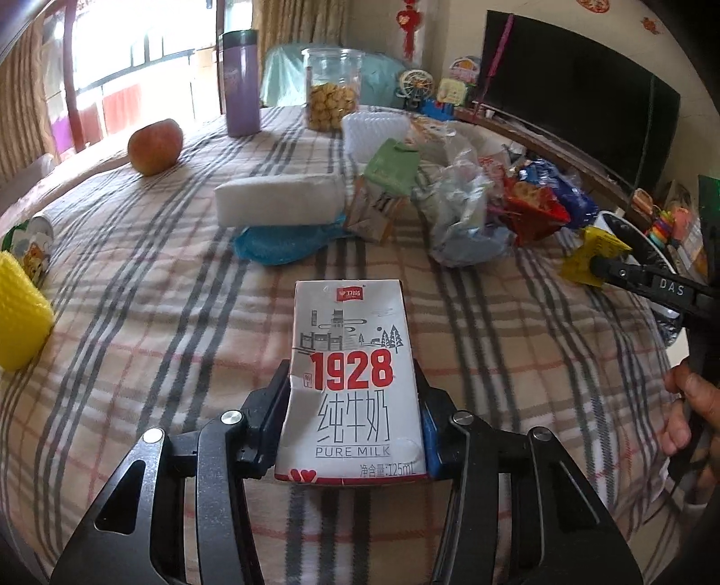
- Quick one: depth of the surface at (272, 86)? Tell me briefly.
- 167.3cm or so.
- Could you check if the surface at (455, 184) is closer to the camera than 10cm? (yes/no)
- no
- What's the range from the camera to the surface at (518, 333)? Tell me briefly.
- 14.7cm from the camera.
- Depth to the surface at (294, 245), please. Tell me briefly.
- Close to 17.2cm.
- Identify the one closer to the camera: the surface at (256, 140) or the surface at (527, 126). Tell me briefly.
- It looks like the surface at (256, 140) is nearer.
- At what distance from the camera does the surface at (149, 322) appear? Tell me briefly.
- Roughly 13.7cm from the viewpoint.
